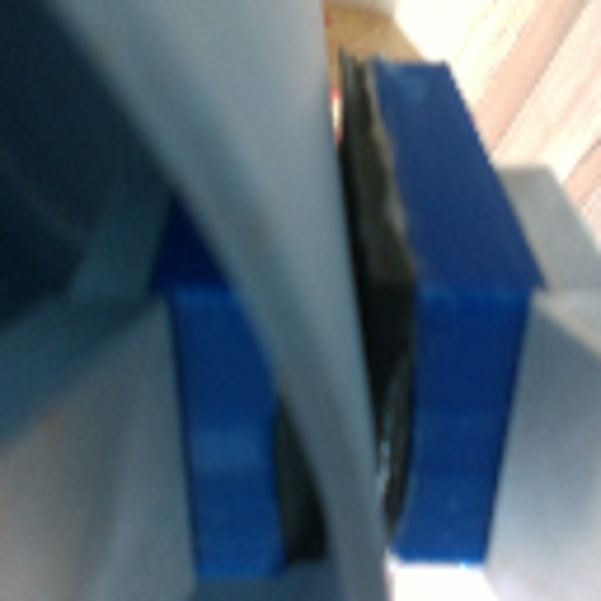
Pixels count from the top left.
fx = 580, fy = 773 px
what depth is the spot at pixel column 565, row 138 at
(Unit: inches)
19.8

Looking at this photo, what's the depth of the spot at pixel column 495, row 49? (Unit: inches)
18.4

At what distance from the camera does the spot at pixel column 523, row 124 appear? (Unit: inches)
19.4

Tell me the distance from the viewpoint to the spot at pixel column 476, row 91. (Unit: inches)
18.8

Quick check: how far is the spot at pixel column 495, row 49 from the spot at pixel column 457, row 72? (Unit: inches)
1.3

Depth to the spot at pixel column 457, row 72, please. (Unit: inches)
18.4

Please report the distance between the lens and the spot at pixel column 467, row 91. (Unit: inches)
18.7

